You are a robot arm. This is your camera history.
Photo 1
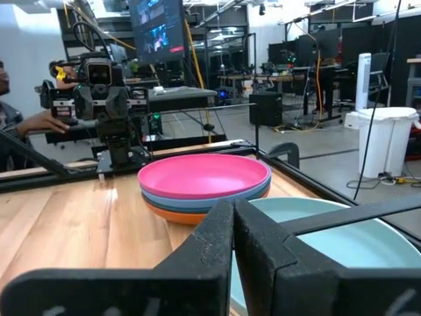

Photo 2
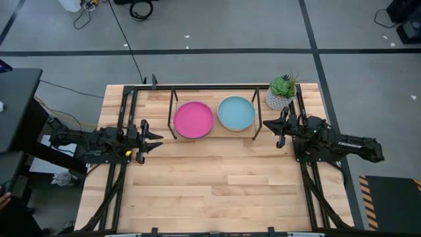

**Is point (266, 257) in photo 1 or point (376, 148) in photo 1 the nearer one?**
point (266, 257) in photo 1

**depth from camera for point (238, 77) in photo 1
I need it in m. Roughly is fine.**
4.9 meters

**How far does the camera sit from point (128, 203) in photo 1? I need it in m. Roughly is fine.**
0.6 meters

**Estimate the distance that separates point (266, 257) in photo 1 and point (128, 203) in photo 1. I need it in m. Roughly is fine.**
0.5 meters

